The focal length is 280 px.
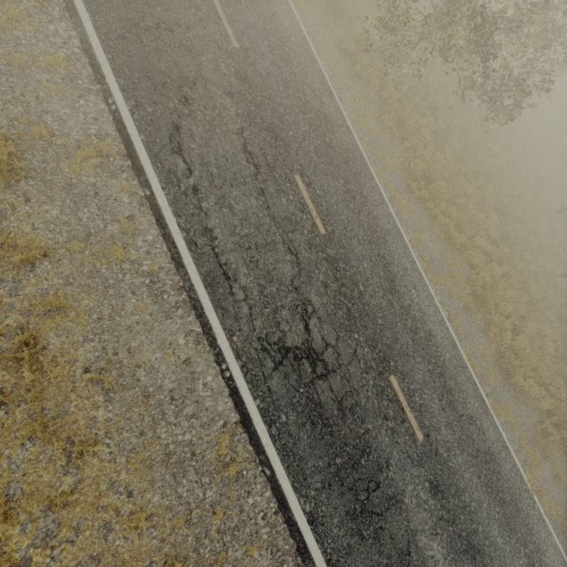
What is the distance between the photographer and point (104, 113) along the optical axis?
227 inches

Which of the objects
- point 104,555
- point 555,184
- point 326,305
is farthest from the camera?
point 555,184

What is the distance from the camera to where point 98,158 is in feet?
17.8

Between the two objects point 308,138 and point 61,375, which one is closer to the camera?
point 61,375

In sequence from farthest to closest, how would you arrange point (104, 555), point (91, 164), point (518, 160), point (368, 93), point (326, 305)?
point (518, 160), point (368, 93), point (326, 305), point (91, 164), point (104, 555)

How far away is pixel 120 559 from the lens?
4.04 meters

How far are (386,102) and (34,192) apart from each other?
41.6ft

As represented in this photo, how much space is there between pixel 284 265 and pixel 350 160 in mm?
4929

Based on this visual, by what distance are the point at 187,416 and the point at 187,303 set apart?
2031 millimetres

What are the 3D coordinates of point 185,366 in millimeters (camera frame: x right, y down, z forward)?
(-1794, 1518, 5195)

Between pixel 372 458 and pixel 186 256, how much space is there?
596 cm

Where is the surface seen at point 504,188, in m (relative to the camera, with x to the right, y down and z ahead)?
(12.32, -5.31, 15.80)

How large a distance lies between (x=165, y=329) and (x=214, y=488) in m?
2.88

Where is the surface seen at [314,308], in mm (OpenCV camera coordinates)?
(745, 598, 6719)

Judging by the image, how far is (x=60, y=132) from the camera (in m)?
5.29

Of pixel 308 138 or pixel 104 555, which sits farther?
pixel 308 138

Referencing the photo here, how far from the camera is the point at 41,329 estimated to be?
4.29 metres

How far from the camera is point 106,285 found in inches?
195

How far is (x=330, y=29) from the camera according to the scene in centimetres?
1151

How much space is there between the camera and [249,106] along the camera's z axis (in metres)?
7.56

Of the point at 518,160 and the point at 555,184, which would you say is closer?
the point at 518,160

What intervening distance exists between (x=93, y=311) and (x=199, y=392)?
7.49 ft

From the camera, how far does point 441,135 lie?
1382cm
